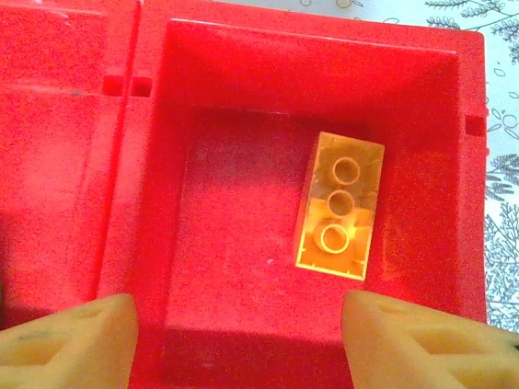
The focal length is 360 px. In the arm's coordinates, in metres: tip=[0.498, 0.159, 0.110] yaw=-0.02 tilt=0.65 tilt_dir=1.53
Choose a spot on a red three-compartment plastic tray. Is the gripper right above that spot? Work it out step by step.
Red three-compartment plastic tray: pixel (132, 8)
Going straight down, the gripper lands at: (236, 281)
Error right in the picture ≈ -0.034 m
Error up in the picture ≈ 0.097 m
Picture right, in the arm's axes = (cos(yaw), sin(yaw)) = (cos(-0.02), sin(-0.02)) = (1.000, -0.020)
Picture up, in the arm's axes = (-sin(yaw), cos(yaw)) = (0.020, 1.000)
Move = error right × picture right + error up × picture up = -0.034 × (1.000, -0.020) + 0.097 × (0.020, 1.000) = (-0.032, 0.098) m
Target = tip + move = (0.498, 0.159) + (-0.032, 0.098) = (0.466, 0.257) m
Distance to move = √((-0.032)² + 0.098²) = 0.103 m
Lined up (within 0.02 m)? 0.103 ≥ 0.02, so no
